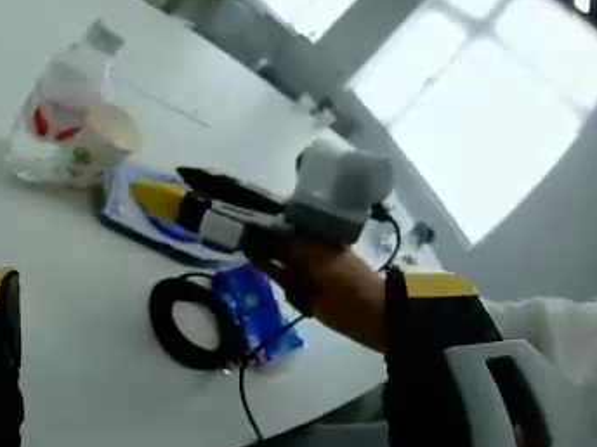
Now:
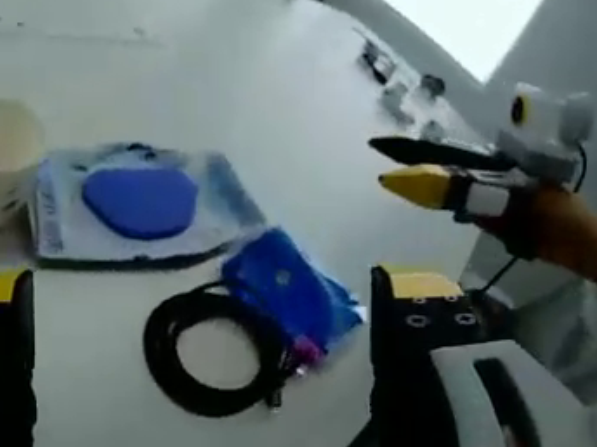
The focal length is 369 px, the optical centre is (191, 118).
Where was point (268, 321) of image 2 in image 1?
[233, 322]
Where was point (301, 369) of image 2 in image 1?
[251, 363]
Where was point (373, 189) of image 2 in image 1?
hidden
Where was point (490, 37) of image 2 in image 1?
[488, 200]
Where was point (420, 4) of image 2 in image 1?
[434, 161]
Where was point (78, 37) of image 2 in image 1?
[151, 96]
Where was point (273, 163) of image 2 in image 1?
hidden
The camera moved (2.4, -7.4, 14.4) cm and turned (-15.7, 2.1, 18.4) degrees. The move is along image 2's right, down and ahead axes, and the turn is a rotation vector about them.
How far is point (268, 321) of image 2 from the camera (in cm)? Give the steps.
Same point in image 1: (233, 322)
Lens distortion: too large to triangulate
Depth ≈ 27.0 cm
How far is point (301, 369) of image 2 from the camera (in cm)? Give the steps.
Same point in image 1: (251, 363)
Lens distortion: too large to triangulate
Depth ≈ 25.2 cm
